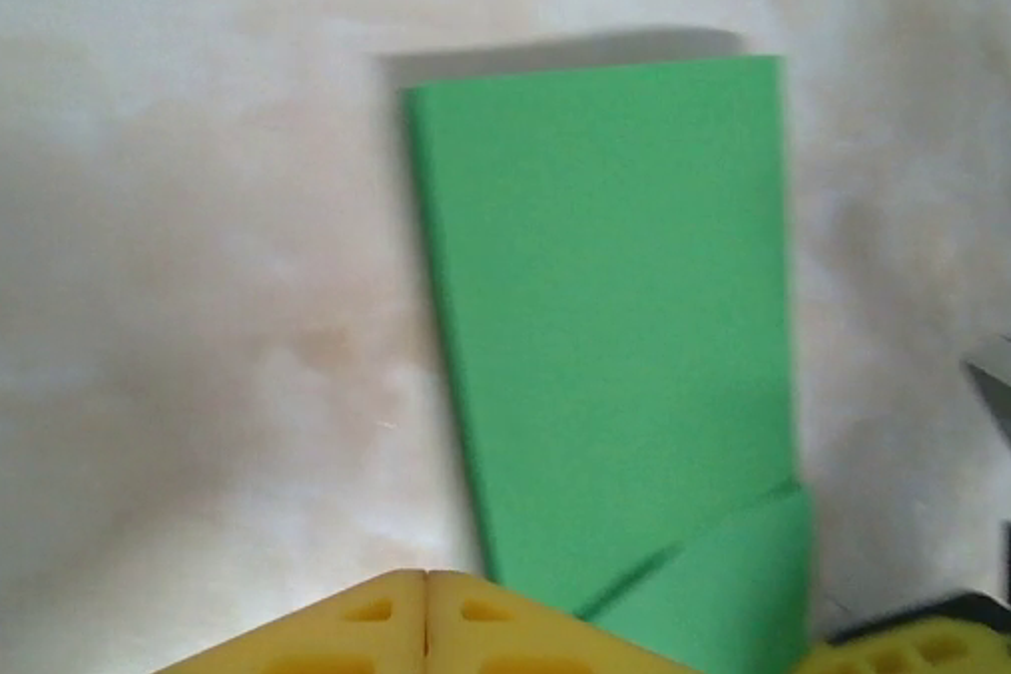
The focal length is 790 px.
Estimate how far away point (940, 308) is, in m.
0.241
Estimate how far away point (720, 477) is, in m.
0.173
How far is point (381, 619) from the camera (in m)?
0.080
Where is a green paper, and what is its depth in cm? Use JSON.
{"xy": [603, 204], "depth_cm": 14.7}
